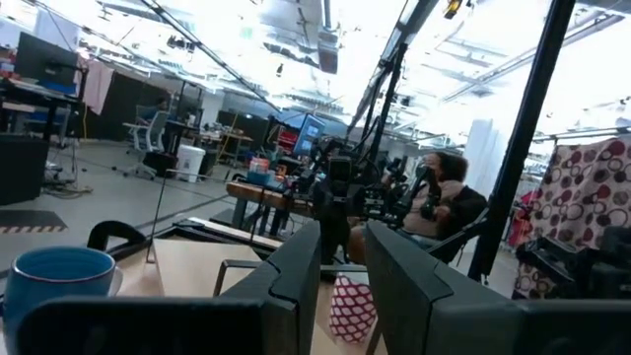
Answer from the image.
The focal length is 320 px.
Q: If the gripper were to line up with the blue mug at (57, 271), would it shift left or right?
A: Left
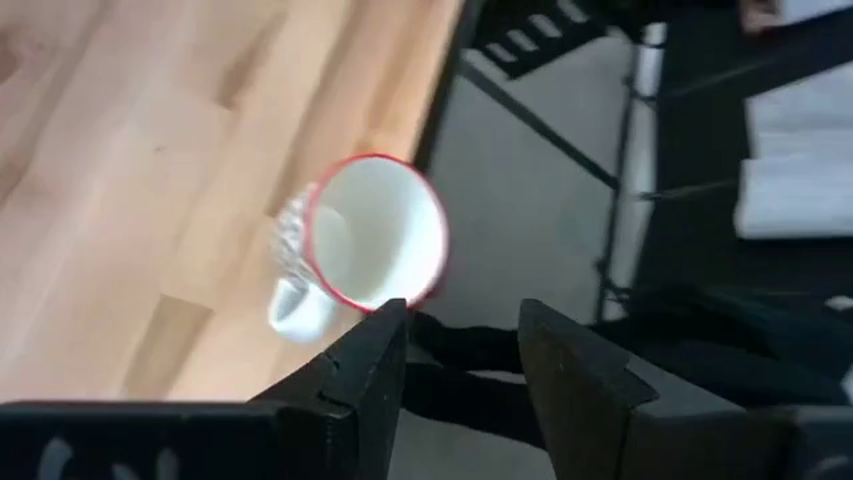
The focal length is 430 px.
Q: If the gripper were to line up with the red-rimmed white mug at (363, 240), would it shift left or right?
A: Left
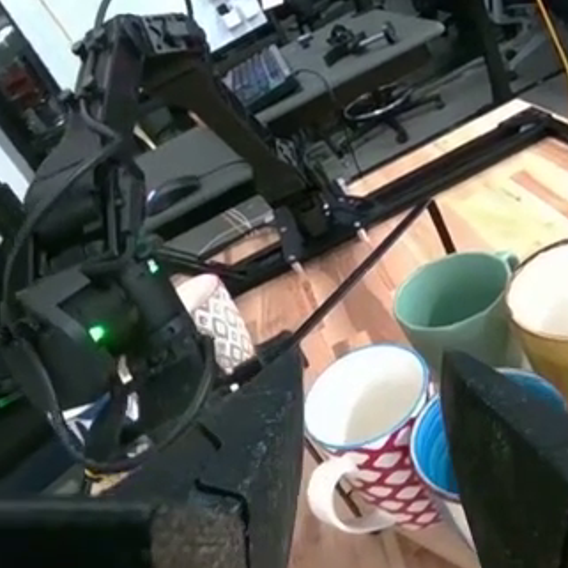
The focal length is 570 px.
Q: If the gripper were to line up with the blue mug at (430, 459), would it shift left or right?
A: Right
